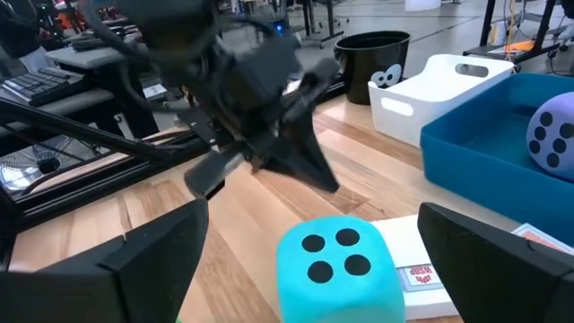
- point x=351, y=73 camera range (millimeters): 579
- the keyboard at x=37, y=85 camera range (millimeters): 821
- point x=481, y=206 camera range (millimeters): 323
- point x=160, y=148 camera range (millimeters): 491
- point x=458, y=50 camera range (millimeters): 3391
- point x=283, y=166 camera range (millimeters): 273
